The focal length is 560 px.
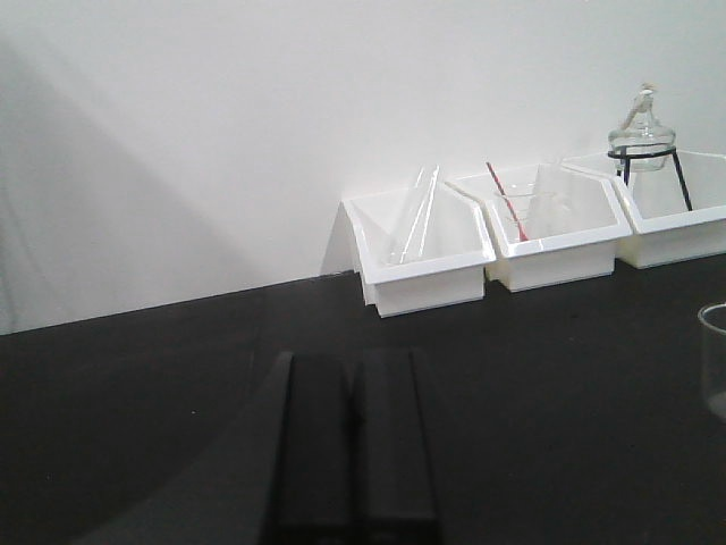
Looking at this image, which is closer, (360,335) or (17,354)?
(360,335)

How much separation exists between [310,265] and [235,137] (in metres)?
0.215

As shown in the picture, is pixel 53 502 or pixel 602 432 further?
pixel 53 502

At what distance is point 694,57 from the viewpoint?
0.828m

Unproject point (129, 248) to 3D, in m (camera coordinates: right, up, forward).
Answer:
(-0.318, 0.000, 0.812)

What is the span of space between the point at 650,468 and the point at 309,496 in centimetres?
36.7

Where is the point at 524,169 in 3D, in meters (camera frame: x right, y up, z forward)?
(0.260, 0.117, 0.838)

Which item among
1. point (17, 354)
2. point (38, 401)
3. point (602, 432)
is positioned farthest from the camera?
point (17, 354)

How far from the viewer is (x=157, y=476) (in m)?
0.444

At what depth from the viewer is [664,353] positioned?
490 millimetres

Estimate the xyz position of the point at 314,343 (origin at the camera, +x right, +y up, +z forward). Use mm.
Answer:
(-40, -107, 627)

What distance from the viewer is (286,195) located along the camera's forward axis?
816mm

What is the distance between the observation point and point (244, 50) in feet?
2.488

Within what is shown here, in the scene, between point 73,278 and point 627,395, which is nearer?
point 627,395

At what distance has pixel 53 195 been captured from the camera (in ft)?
2.567

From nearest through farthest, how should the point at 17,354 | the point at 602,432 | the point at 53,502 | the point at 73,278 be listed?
the point at 602,432
the point at 53,502
the point at 17,354
the point at 73,278

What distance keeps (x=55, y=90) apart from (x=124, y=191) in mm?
155

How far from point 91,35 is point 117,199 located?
216mm

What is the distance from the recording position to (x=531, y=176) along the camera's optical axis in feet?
2.738

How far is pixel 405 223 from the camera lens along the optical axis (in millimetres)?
825

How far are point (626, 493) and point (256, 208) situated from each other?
0.597 m

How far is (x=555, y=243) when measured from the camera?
0.636 meters

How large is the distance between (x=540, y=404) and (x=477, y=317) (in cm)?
17.6
